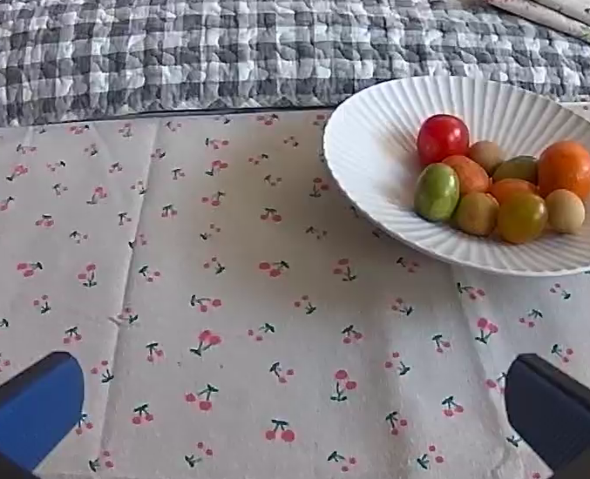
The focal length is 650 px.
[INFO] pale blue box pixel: Not in this picture
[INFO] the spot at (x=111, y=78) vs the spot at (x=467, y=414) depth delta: 7.9 inches
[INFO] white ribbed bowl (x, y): (x=373, y=135)
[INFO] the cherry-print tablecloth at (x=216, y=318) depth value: 14.4 inches
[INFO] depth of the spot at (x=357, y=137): 17.1 inches
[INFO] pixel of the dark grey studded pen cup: Not in this picture
